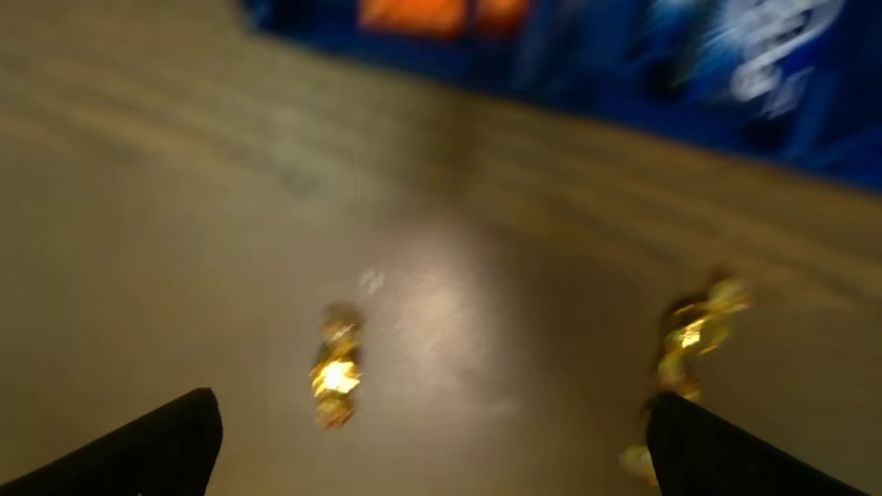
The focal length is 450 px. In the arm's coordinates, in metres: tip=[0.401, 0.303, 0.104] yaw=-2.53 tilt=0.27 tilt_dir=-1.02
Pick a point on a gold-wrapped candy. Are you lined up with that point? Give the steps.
Gold-wrapped candy: at (335, 374)
Going straight down, the gripper lands at: (438, 262)
Error right in the picture ≈ -0.049 m
Error up in the picture ≈ -0.056 m
Picture right, in the arm's axes = (cos(yaw), sin(yaw)) = (cos(-2.53), sin(-2.53)) = (-0.819, -0.574)
Picture up, in the arm's axes = (-sin(yaw), cos(yaw)) = (0.574, -0.819)
Move = error right × picture right + error up × picture up = -0.049 × (-0.819, -0.574) + (-0.056) × (0.574, -0.819) = (0.008, 0.074) m
Target = tip + move = (0.401, 0.303) + (0.008, 0.074) = (0.409, 0.377) m
Distance to move = √(0.008² + 0.074²) = 0.074 m
Lined up (within 0.02 m)? 0.074 ≥ 0.02, so no
